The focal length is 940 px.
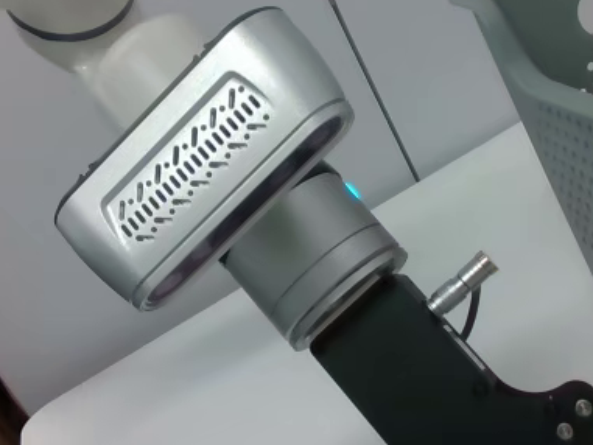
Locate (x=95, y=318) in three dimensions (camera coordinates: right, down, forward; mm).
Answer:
(-169, 81, 796)

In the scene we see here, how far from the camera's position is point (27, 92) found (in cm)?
72.8

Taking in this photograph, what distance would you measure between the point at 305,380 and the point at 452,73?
327 millimetres

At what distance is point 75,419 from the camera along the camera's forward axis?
2.343 feet

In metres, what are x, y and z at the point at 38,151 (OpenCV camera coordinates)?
(-0.203, -0.056, 0.745)

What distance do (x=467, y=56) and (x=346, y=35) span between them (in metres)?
0.109

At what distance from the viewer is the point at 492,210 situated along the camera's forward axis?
68.7 cm

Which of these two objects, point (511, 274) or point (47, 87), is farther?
point (47, 87)

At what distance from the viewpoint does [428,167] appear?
825 mm

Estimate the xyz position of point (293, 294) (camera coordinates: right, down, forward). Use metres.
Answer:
(-0.001, 0.026, 0.337)

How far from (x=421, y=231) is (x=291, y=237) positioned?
390mm

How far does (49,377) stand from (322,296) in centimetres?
52.8

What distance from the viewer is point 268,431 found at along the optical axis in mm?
569

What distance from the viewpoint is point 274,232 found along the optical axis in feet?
1.112

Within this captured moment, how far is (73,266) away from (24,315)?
0.057 meters

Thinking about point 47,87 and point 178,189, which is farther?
point 47,87

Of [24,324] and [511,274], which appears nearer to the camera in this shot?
[511,274]

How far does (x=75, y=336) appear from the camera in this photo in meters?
0.797

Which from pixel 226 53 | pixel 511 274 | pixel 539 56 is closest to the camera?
pixel 226 53

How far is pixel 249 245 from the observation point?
343mm

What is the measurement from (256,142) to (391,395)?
0.342 feet

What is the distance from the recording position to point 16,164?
0.745m

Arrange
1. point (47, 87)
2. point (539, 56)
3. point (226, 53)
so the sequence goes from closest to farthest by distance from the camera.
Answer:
point (226, 53), point (539, 56), point (47, 87)
